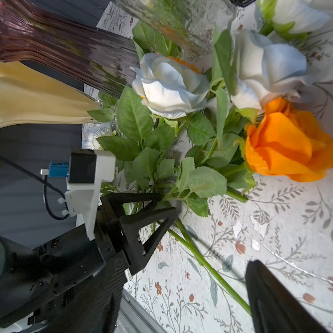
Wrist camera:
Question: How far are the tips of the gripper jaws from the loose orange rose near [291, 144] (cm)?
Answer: 9.6

